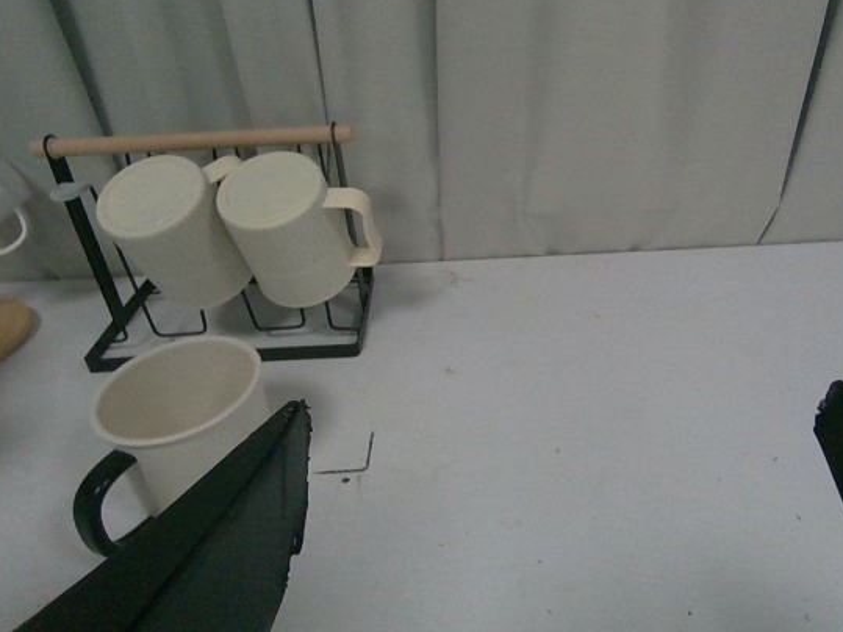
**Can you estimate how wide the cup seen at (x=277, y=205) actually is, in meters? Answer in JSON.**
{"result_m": 0.094}

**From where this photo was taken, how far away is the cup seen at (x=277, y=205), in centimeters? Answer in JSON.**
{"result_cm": 42.2}

